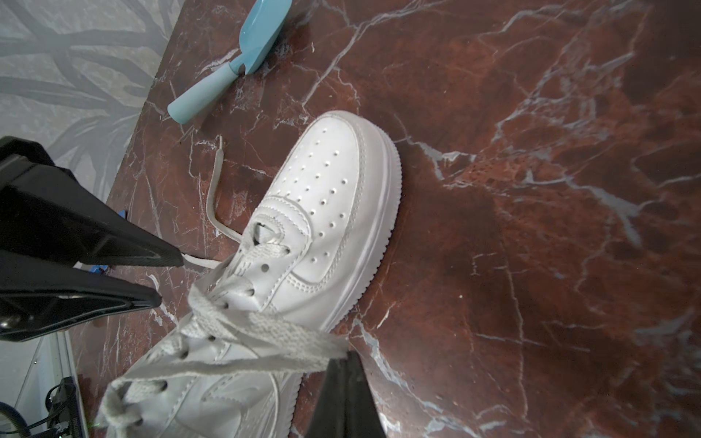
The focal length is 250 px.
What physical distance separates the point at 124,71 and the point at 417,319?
659mm

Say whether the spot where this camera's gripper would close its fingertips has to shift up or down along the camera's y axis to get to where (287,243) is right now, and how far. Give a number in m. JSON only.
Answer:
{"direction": "up", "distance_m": 0.040}

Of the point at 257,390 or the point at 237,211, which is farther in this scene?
the point at 237,211

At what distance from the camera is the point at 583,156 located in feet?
0.400

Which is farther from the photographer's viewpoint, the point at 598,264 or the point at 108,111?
the point at 108,111

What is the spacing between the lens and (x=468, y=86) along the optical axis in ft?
0.514

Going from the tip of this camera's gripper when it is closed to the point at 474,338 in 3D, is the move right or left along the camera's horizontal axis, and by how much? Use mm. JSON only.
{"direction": "right", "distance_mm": 72}

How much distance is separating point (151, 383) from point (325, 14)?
0.968ft

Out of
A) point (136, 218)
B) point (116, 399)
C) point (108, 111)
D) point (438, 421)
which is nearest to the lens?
point (116, 399)

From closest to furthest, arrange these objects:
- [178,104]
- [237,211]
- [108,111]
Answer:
1. [237,211]
2. [178,104]
3. [108,111]

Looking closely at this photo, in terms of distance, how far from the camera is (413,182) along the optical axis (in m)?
0.165

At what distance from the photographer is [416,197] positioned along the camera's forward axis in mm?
162

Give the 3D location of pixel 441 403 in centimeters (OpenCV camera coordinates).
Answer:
(5.4, 9.3, 13.4)

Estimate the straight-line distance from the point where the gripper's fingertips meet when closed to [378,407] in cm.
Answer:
8.3

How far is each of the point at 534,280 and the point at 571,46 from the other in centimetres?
11.9

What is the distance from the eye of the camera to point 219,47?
0.348 m

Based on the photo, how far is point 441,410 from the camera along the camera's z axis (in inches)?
5.27

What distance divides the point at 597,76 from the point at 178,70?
520 millimetres

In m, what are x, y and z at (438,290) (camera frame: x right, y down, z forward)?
(0.057, 0.039, 0.145)

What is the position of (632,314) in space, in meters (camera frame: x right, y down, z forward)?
(0.124, 0.037, 0.104)

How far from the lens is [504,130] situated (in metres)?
0.142

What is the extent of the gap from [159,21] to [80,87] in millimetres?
186

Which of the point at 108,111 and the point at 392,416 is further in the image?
the point at 108,111

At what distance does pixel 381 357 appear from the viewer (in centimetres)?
15.6

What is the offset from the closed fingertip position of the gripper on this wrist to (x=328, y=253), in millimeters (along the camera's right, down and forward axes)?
(-6, -35, 32)

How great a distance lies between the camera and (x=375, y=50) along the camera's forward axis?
20.1cm

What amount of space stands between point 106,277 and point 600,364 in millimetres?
236
